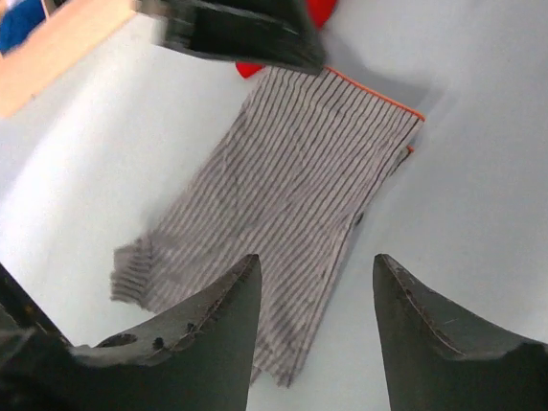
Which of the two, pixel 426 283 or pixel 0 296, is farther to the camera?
pixel 0 296

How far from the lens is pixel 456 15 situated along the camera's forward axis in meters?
0.315

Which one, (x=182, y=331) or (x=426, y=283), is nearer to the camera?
(x=182, y=331)

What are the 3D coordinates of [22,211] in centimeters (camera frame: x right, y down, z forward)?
(-29.5, 0.7, 51.9)

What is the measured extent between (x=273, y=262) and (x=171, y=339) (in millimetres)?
278

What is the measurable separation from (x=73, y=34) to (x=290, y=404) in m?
0.446

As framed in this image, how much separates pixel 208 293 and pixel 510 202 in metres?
0.253

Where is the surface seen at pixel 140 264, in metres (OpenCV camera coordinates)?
(-0.121, 0.055, 0.392)

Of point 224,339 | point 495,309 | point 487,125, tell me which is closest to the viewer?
point 224,339

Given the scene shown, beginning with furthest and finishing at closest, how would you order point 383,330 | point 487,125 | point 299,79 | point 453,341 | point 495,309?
point 299,79 > point 487,125 > point 495,309 > point 383,330 > point 453,341

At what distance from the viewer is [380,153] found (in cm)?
32.0

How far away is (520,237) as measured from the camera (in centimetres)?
26.9

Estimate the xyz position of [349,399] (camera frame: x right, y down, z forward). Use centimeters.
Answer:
(5.8, 14.8, 30.6)

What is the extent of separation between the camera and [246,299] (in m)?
0.117

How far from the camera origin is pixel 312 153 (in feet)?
1.158

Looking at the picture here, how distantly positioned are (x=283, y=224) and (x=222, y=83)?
0.159 meters

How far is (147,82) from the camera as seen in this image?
460 millimetres

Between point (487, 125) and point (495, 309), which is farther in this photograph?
point (487, 125)

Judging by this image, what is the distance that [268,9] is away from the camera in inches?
7.76

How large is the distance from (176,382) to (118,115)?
1.494 feet

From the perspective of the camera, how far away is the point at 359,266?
12.57 inches

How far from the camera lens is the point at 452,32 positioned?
1.033 ft
